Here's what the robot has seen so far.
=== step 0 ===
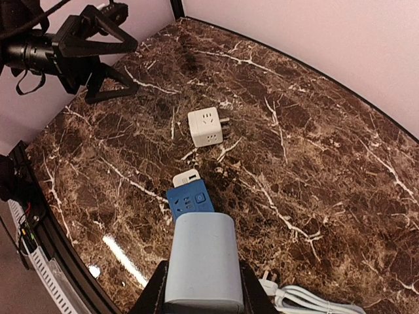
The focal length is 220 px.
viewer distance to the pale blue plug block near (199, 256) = 7.6 cm
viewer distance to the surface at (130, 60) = 62.6 cm
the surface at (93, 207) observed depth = 42.9 cm
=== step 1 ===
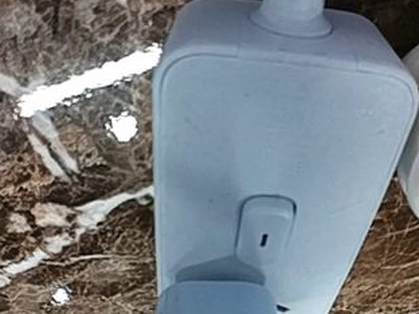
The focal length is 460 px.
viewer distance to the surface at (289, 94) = 7.0 cm
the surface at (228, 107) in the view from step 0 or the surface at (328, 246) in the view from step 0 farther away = The surface at (228, 107) in the view from step 0
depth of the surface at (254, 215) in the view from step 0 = 38.3 cm
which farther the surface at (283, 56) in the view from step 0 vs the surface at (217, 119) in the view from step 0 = The surface at (283, 56) in the view from step 0
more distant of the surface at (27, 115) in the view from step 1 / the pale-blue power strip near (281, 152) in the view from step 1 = The surface at (27, 115) in the view from step 1
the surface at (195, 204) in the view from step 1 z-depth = 8.5 cm
